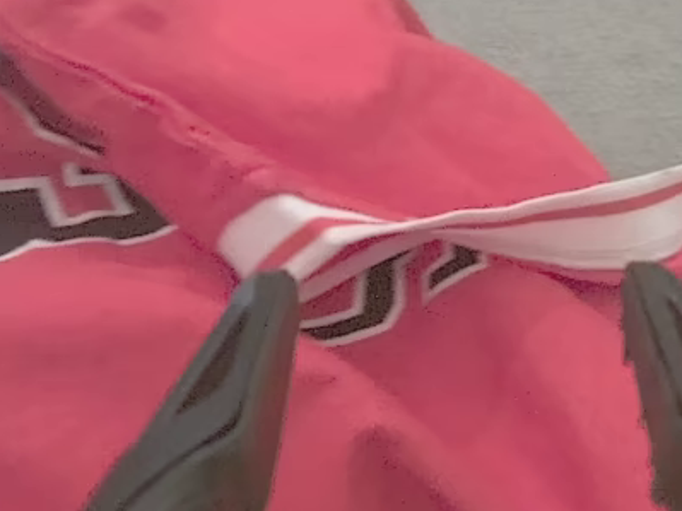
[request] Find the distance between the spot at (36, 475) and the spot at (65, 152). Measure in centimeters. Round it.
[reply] 7
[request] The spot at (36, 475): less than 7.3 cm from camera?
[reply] no
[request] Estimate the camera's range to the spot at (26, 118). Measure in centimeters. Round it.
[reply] 19
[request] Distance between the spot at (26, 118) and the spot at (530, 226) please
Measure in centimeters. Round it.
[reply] 11
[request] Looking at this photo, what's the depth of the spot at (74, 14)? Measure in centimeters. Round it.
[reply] 16
